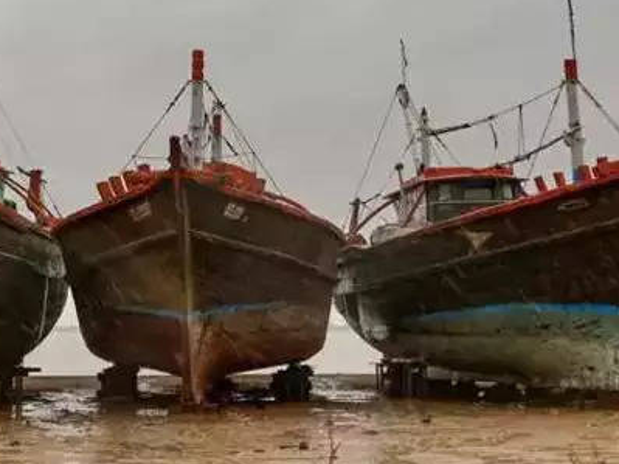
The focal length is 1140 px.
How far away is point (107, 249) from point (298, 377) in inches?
188

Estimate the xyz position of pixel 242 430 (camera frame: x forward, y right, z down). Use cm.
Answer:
(1476, -88, 250)

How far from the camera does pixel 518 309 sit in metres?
19.6

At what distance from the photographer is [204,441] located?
13236 mm

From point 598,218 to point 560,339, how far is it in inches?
85.2

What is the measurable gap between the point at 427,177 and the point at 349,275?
479 centimetres

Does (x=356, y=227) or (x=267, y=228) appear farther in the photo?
(x=356, y=227)

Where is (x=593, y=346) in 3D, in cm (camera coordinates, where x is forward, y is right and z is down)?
(1915, 451, 181)

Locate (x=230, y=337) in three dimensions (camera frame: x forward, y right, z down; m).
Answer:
(18.40, -1.29, 1.67)

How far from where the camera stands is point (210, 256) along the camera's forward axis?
1749 cm

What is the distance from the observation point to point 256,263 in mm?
18442

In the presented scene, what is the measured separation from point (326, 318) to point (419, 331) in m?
2.08

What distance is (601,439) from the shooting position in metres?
13.7

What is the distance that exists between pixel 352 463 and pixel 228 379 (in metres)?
9.91

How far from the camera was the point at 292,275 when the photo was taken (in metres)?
19.6

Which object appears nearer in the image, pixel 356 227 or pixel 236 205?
pixel 236 205

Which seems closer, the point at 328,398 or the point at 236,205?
the point at 236,205

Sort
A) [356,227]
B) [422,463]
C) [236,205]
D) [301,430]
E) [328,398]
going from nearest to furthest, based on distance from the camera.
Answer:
[422,463] < [301,430] < [236,205] < [328,398] < [356,227]

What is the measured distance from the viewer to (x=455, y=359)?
21524 millimetres

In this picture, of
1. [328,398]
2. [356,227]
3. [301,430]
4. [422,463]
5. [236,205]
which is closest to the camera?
[422,463]

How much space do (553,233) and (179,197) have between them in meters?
6.13

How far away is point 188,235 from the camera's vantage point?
56.1ft

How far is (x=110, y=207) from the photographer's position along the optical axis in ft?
57.6
